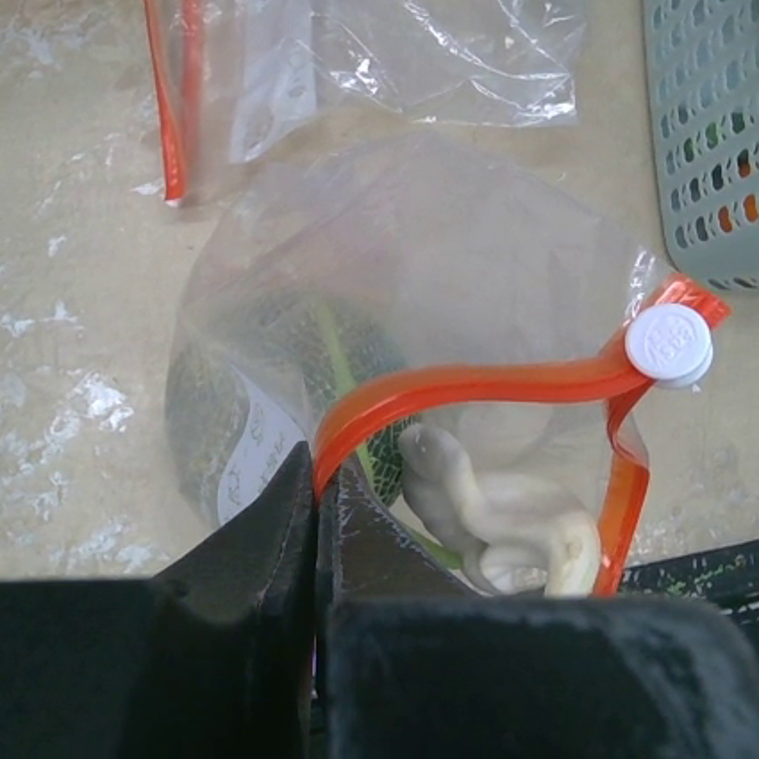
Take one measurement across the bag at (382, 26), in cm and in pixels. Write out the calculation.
Physical size ≈ 23.8 cm
Opposite edges: (152, 52), (587, 3)
Size in pixels = √((587 - 152)² + (52 - 3)²) = 438 px
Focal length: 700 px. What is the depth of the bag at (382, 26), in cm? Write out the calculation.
Depth = focal length · physical size / size in pixels = 700 · 23.8 / 438 = 38.0 cm
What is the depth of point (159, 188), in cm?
39.5
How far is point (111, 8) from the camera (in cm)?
39.9
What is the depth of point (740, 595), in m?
0.415
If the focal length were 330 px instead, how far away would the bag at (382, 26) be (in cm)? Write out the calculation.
Depth = focal length · physical size / size in pixels = 330 · 23.8 / 438 = 17.9 cm
